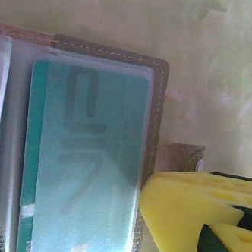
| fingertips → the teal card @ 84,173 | 25 millimeters. |
